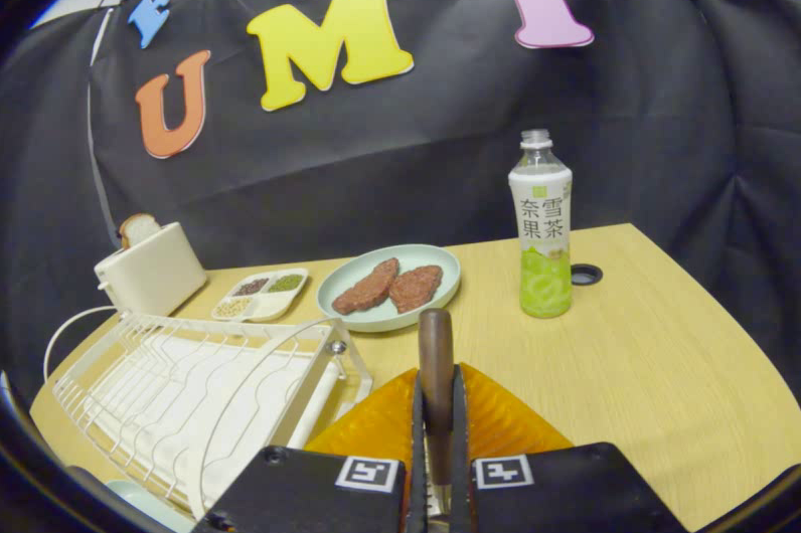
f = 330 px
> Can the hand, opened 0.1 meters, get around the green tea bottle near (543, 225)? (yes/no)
Yes
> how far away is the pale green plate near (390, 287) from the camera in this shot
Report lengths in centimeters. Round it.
43 centimeters
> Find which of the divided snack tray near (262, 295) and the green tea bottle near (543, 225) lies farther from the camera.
The divided snack tray
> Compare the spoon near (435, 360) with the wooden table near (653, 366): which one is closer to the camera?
The spoon
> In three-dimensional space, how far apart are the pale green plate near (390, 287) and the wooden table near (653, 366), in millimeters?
336 millimeters
